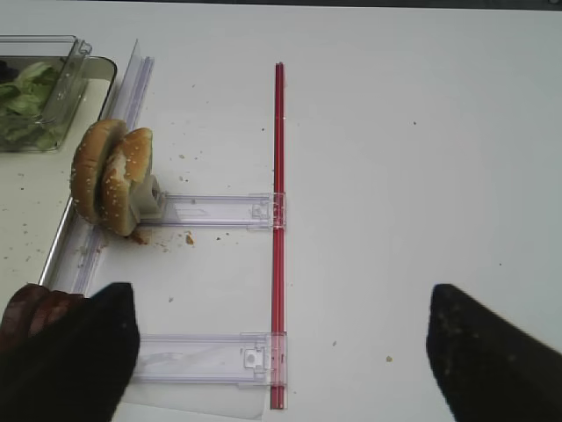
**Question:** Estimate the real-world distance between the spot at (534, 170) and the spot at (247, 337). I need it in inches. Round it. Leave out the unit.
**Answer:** 12

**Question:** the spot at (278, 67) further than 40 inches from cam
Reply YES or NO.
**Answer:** NO

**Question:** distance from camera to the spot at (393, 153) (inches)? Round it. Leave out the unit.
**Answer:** 17

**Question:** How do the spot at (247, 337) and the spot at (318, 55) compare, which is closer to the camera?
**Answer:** spot at (247, 337)

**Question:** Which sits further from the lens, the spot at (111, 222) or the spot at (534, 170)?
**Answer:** spot at (534, 170)

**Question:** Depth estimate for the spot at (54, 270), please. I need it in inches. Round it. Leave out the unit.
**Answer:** 13

